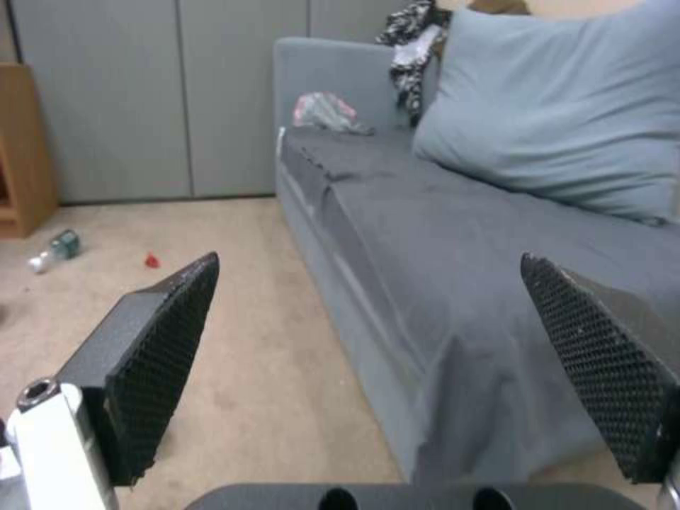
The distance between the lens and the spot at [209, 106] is 1.49 metres.
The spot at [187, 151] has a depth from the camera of 1.51 metres.
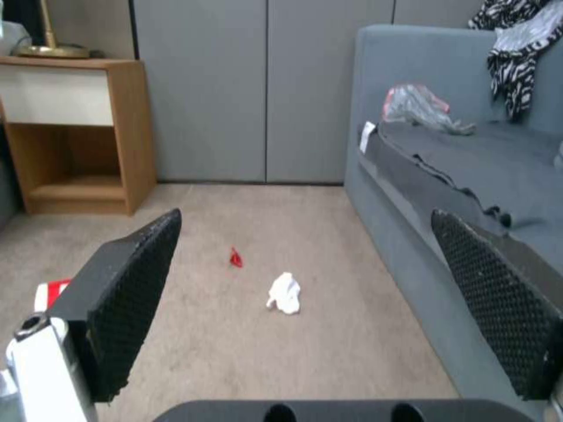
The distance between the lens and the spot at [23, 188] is 1.00 metres.
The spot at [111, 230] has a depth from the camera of 1.00 metres.
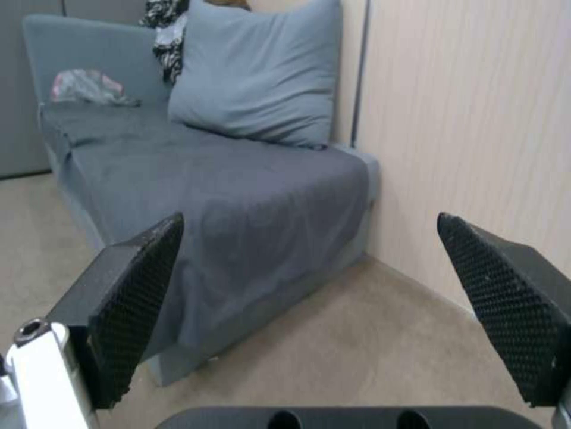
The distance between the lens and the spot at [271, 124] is 0.96 metres.
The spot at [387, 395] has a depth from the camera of 0.61 metres.
